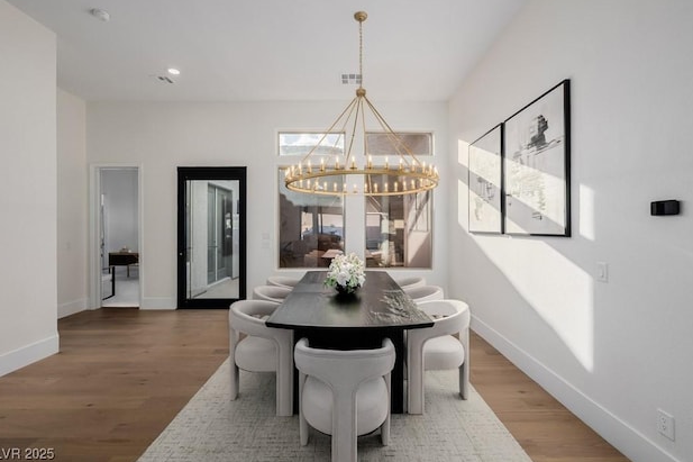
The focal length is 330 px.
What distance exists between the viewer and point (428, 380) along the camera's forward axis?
294 cm

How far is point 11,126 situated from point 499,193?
15.8ft

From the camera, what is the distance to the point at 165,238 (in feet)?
17.6

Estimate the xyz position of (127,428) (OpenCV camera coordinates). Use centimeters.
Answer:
(-149, 134, 225)

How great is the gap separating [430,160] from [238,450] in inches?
182

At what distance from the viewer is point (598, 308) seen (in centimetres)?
213

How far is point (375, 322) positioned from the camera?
201cm

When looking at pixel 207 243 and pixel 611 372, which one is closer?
pixel 611 372

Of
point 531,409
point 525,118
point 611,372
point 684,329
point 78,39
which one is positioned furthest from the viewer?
point 78,39

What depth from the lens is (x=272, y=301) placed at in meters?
2.78

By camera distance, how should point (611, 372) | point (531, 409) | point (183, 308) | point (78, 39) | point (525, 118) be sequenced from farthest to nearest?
point (183, 308) > point (78, 39) > point (525, 118) > point (531, 409) > point (611, 372)

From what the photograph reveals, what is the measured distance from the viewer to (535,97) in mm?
2830

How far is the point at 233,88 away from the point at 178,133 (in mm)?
1323

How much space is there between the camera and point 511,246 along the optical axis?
327 cm

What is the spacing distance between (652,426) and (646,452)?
160 millimetres

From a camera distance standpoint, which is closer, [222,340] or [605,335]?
[605,335]

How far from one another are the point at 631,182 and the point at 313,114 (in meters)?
4.37

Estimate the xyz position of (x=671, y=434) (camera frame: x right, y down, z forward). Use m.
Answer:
(1.67, 1.04, 1.66)

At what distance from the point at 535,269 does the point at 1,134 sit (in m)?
4.97

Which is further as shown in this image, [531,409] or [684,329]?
[531,409]

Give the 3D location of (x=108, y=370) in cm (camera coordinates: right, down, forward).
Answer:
(-228, 134, 317)

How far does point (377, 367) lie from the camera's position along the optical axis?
163cm

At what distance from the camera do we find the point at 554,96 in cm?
253
